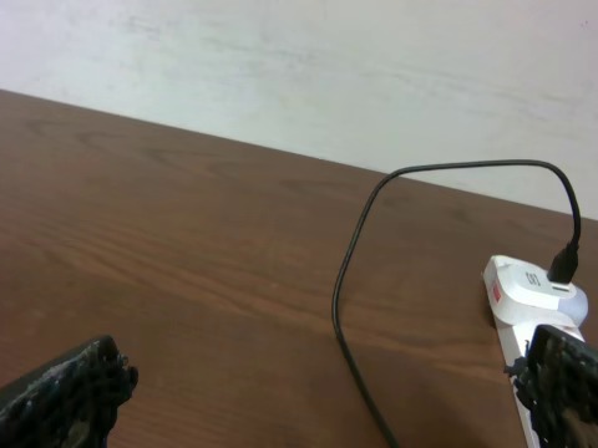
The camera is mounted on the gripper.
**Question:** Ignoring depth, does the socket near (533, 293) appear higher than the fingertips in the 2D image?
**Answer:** yep

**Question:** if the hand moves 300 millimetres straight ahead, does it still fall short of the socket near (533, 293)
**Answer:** nope

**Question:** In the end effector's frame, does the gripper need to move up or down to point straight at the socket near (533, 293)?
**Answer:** down

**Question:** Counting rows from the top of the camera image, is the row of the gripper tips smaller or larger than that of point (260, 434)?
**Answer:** smaller

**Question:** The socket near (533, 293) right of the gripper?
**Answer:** yep

